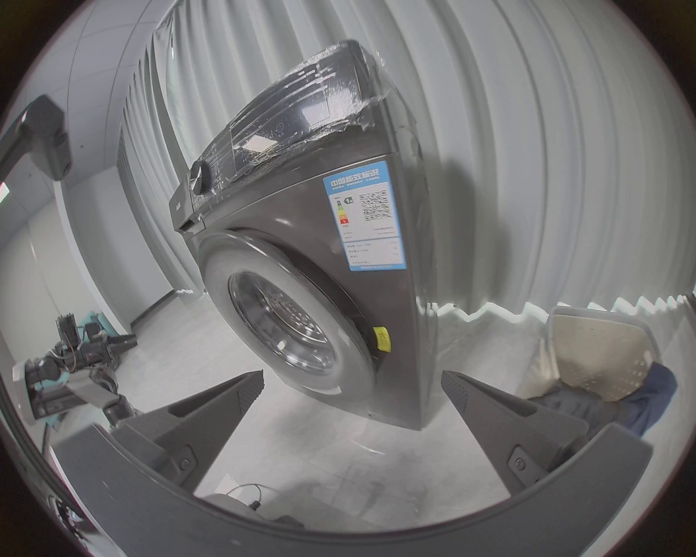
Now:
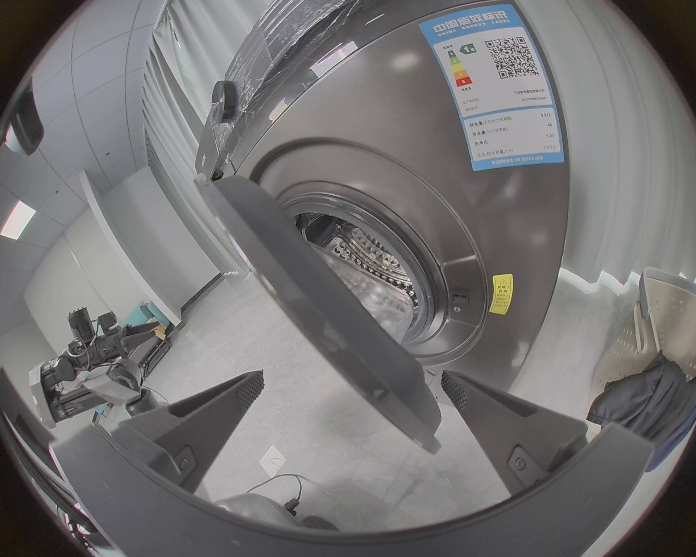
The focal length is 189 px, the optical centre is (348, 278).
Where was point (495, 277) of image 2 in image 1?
[374, 328]
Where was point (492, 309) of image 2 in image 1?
[379, 347]
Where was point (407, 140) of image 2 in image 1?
[314, 247]
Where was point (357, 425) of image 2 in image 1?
[304, 442]
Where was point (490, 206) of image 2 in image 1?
[363, 290]
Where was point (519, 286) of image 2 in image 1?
[392, 335]
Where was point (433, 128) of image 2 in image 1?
[327, 244]
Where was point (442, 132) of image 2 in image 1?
[332, 247]
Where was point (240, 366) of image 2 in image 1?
[193, 389]
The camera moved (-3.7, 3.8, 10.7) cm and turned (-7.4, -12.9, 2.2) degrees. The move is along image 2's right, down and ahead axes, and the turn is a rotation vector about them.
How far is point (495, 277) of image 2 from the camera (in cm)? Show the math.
Same point in image 1: (374, 328)
Lens distortion: too large to triangulate
Depth ~ 15.0 cm
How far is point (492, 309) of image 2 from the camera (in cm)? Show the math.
Same point in image 1: (379, 347)
Lens distortion: too large to triangulate
Depth ~ 17.3 cm
